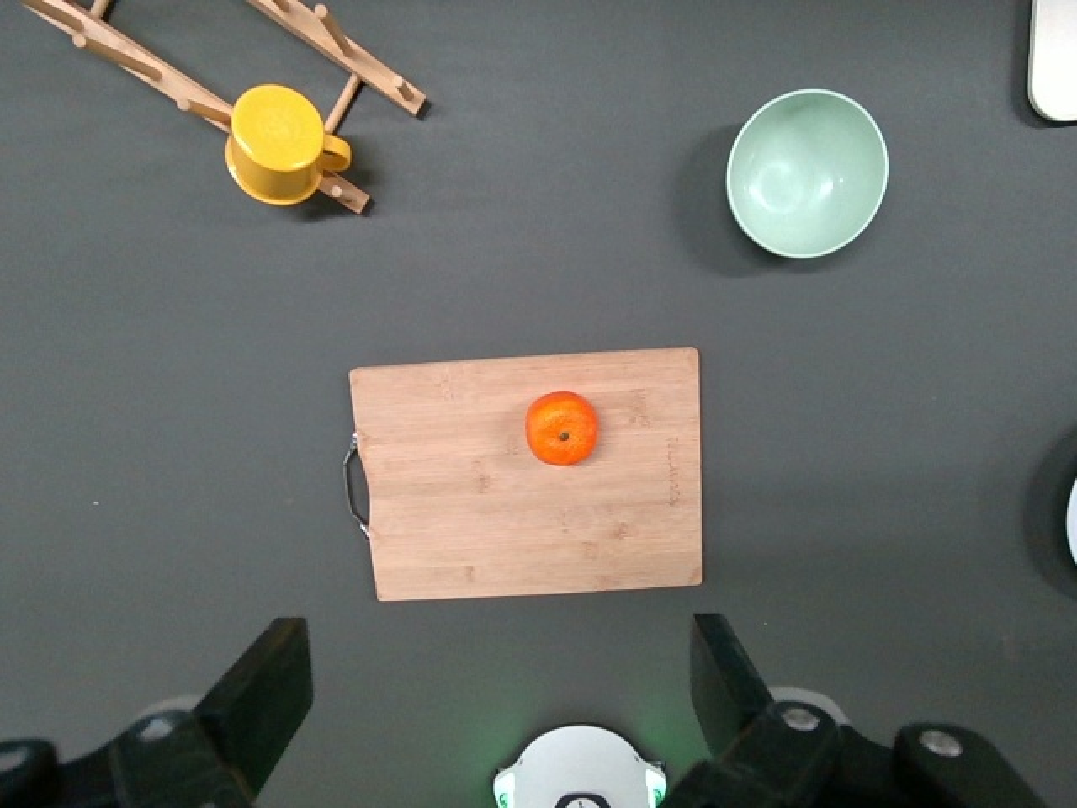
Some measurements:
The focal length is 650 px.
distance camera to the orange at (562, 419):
57 cm
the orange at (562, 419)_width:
6 cm
